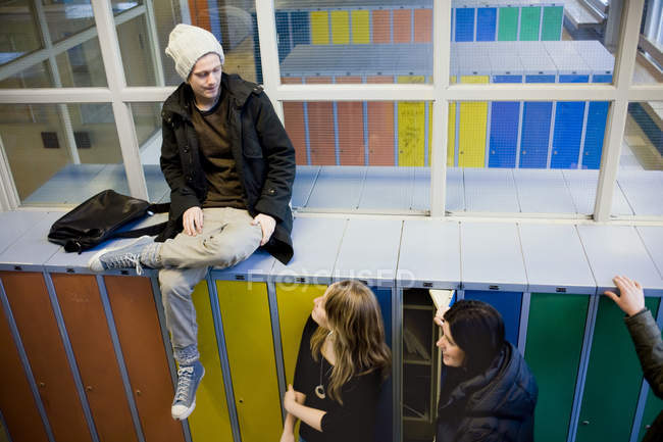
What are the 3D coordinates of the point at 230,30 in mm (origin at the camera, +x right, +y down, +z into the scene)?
(-491, -922, 3072)

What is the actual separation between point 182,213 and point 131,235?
391 mm

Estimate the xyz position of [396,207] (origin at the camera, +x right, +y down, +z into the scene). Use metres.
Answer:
(0.35, -0.07, 3.40)

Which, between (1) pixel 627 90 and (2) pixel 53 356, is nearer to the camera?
(1) pixel 627 90

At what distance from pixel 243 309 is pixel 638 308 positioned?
178 centimetres

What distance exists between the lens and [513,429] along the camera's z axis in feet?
7.94

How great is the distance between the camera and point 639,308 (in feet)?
8.61

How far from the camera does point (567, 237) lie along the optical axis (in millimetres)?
3104

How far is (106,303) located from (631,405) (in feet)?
8.58

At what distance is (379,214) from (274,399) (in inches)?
44.3

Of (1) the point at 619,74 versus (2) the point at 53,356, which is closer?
(1) the point at 619,74

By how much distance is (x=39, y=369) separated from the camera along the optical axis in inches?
139

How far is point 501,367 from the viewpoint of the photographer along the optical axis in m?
2.41

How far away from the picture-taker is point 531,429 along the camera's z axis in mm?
2529

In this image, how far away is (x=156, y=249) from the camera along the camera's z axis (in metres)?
2.89

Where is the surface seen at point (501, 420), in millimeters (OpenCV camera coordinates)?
(643, 753, 2406)

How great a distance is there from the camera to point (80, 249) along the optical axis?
3.23 m

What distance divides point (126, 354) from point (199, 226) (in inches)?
35.5

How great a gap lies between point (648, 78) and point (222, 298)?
2215 mm

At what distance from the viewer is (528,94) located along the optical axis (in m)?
2.94
